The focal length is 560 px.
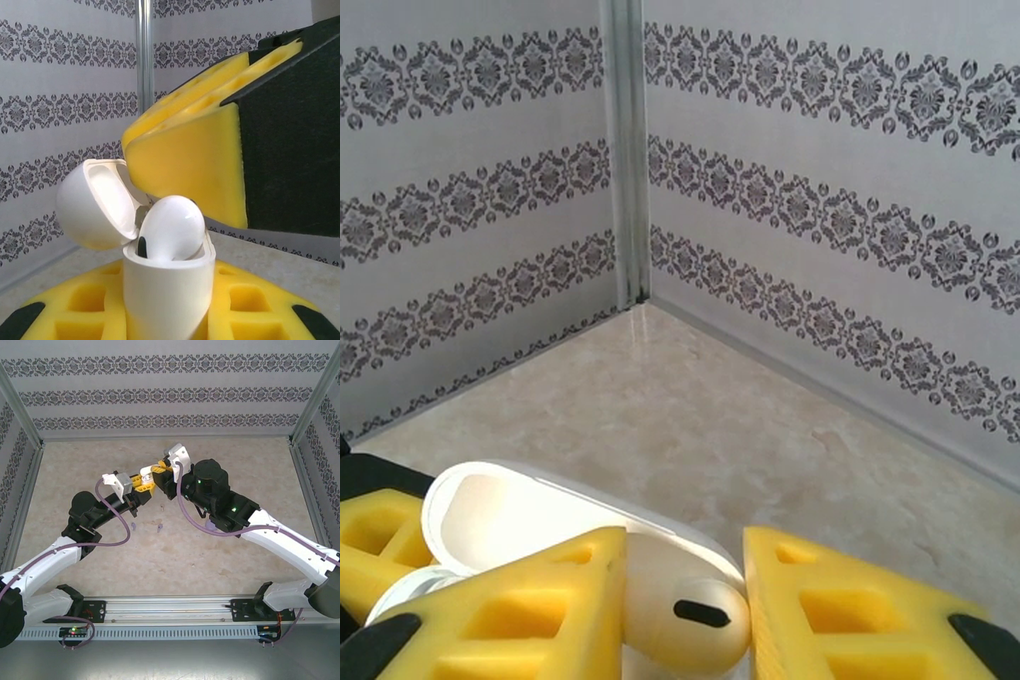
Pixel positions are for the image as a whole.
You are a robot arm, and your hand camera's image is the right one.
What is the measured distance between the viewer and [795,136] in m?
0.608

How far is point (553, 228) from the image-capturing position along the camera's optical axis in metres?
0.770

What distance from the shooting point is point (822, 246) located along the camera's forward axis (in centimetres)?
63.9

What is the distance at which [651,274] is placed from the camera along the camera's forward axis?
894 mm

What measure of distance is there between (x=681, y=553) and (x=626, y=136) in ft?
2.461

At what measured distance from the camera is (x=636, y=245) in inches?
34.04

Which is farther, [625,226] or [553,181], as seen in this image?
[625,226]

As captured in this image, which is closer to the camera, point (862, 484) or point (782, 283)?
point (862, 484)

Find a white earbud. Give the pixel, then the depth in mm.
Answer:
(683, 612), 89 mm

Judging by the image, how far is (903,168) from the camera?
1.758 feet

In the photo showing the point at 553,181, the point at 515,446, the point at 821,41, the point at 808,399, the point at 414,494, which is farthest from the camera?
the point at 553,181

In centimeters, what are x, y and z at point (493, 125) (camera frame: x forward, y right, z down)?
(64.9, -21.7, -25.0)

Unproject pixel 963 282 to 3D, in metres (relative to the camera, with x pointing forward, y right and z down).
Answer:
(0.538, 0.276, -0.056)

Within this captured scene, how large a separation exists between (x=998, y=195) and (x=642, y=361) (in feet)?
1.454

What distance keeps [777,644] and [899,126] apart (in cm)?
55.5

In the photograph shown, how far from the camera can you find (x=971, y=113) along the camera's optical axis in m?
0.475

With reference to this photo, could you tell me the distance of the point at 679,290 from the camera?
85.9 cm

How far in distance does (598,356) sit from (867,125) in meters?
0.425
